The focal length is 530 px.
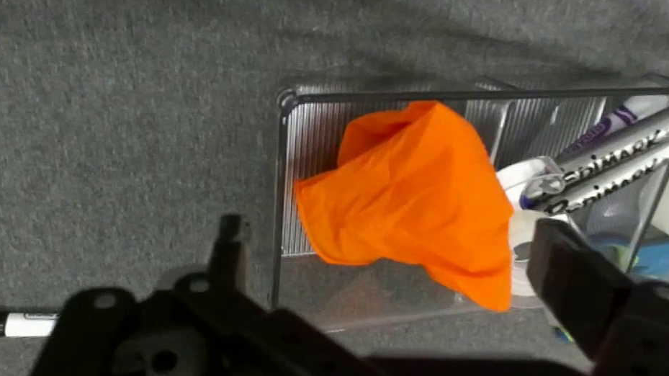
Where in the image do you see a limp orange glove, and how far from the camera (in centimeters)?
[412,198], 24.4 centimeters

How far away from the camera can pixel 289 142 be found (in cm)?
27.9

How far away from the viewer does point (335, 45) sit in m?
0.268

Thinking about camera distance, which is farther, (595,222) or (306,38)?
(595,222)

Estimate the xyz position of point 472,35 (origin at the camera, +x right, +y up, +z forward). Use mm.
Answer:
(73, 82, 287)

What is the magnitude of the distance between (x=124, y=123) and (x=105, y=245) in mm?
73

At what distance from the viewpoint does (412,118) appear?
0.782 ft

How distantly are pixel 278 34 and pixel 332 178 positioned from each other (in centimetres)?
7.6

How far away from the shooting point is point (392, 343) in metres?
0.386

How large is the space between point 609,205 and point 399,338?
0.163 meters

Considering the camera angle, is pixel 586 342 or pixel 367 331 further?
pixel 367 331

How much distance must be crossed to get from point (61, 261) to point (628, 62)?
0.345 m

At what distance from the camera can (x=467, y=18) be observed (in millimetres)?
280

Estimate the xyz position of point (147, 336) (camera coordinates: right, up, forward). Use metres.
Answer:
(-0.039, -0.031, 0.107)

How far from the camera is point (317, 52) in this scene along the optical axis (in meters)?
0.267

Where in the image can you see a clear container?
(304, 150)

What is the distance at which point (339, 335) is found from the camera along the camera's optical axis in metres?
0.368

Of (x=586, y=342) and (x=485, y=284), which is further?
(x=485, y=284)

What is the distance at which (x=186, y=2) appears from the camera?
0.237 metres
